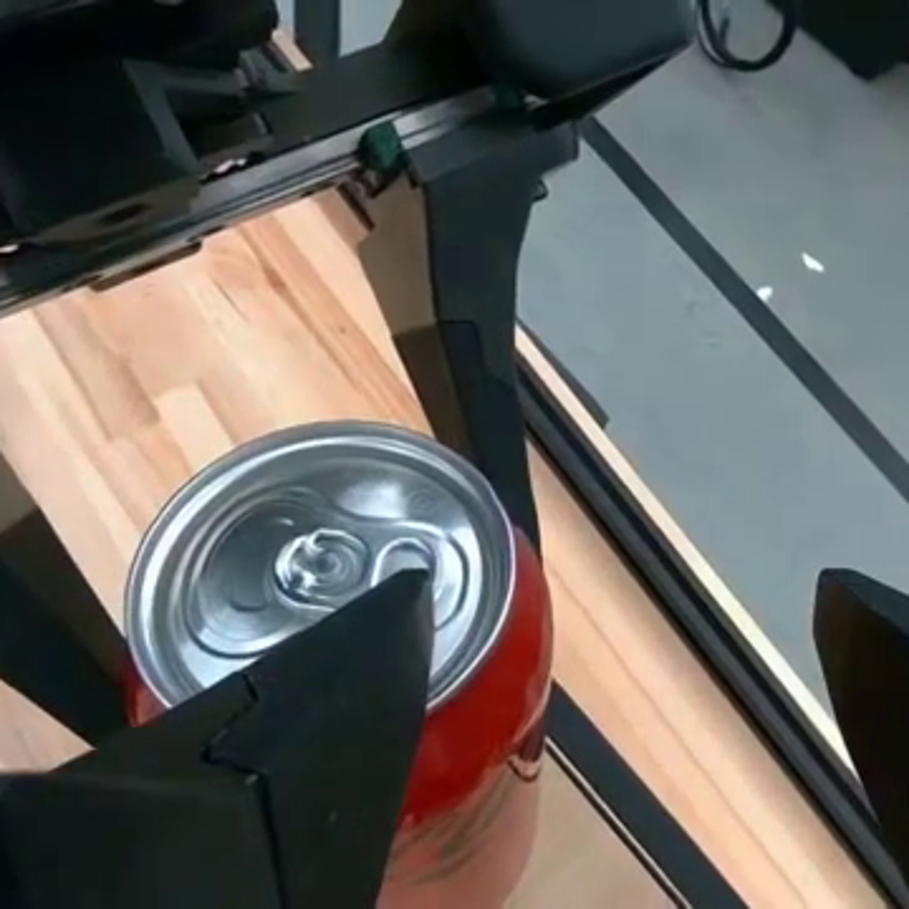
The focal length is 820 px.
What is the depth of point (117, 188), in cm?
10.8
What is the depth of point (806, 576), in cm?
145.5
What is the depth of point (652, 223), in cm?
175.5
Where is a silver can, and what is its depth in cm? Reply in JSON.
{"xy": [342, 503], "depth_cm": 12.1}
